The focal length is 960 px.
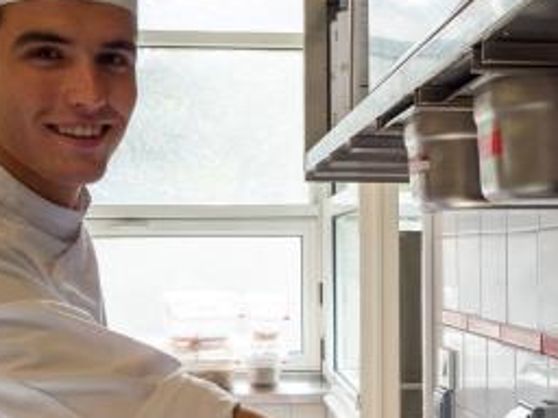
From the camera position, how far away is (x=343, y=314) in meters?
3.94

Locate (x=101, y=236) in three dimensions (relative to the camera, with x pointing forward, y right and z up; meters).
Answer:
(4.15, -0.75, -0.12)

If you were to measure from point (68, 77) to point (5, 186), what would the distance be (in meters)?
0.16

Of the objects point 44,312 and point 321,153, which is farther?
point 321,153

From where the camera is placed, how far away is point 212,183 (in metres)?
4.22

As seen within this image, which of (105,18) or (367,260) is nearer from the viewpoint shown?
(105,18)

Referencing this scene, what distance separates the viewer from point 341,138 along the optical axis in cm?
141

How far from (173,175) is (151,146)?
0.15 metres

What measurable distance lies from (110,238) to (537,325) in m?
2.92

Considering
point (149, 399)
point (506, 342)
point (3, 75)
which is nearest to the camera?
point (149, 399)

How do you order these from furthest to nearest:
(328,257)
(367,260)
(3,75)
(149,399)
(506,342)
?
(328,257)
(367,260)
(506,342)
(3,75)
(149,399)

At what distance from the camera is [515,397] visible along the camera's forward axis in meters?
1.57

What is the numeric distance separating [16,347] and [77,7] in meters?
0.51

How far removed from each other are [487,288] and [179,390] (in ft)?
3.22

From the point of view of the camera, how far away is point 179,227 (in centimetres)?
416

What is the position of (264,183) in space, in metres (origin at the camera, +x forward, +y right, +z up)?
(4.22, -0.06, 0.11)

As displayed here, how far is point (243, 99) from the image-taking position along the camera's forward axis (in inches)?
166

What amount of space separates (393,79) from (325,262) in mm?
3146

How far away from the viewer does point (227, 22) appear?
13.8 ft

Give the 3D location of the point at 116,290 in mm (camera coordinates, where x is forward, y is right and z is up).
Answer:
(4200, -702, -359)

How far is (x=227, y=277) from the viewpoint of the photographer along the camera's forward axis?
422 cm

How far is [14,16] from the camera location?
1.27m

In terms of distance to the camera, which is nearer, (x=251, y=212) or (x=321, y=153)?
(x=321, y=153)
